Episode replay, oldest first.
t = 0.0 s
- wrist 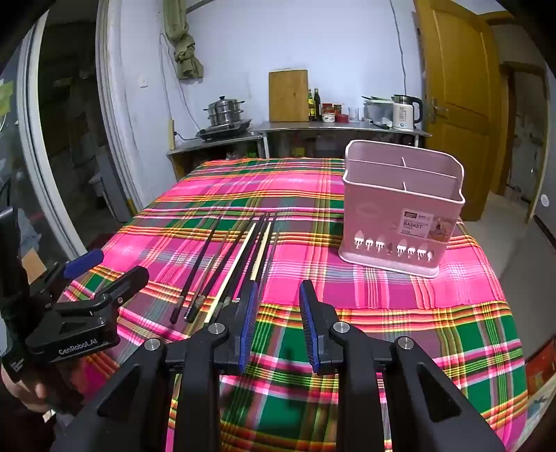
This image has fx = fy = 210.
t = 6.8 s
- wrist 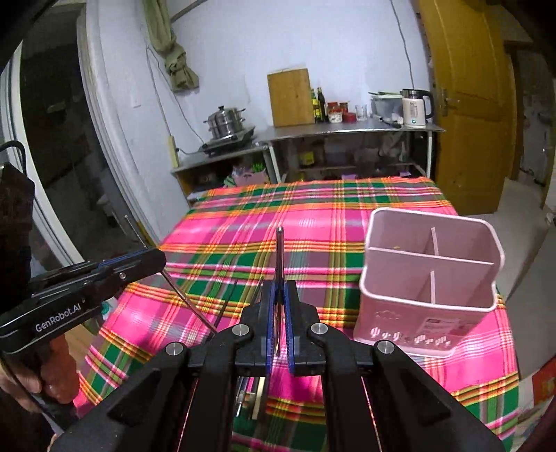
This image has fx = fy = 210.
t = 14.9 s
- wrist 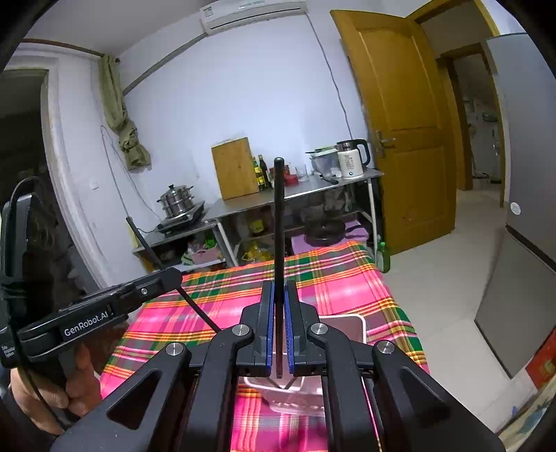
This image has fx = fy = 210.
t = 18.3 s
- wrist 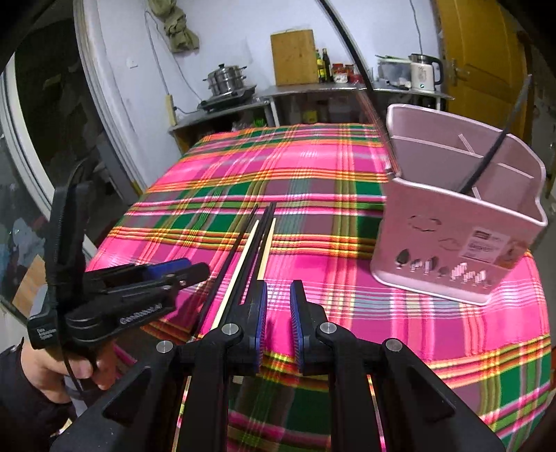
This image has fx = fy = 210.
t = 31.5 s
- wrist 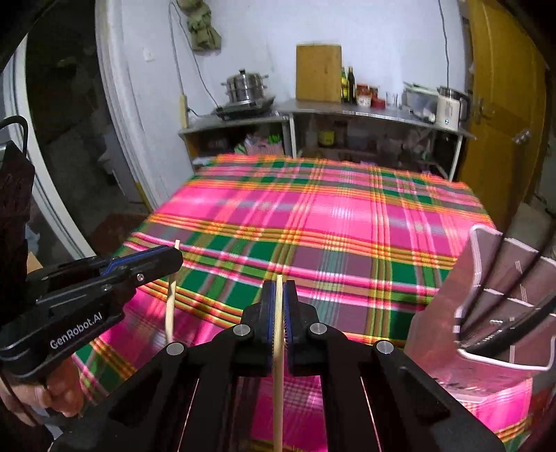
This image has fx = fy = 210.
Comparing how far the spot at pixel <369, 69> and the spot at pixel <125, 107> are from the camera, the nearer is the spot at pixel <125, 107>.
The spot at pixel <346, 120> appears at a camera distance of 1232 millimeters.
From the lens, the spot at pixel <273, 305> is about 97 millimeters away.
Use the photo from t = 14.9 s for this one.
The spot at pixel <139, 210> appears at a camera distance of 1473 millimeters.
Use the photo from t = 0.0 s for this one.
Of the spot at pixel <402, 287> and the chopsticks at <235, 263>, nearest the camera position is the spot at pixel <402, 287>.
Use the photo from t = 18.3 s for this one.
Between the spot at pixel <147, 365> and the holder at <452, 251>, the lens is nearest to the spot at pixel <147, 365>.
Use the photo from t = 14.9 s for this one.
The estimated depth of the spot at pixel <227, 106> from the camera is 1428 millimeters.
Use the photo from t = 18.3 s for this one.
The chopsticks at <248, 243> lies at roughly 252 millimeters from the camera.
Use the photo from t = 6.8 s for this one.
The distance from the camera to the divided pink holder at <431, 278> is 165 millimeters.
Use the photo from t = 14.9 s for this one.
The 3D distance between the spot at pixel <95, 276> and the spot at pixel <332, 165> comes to 1847 millimeters.
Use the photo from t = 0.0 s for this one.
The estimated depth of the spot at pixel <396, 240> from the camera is 223 millimeters.
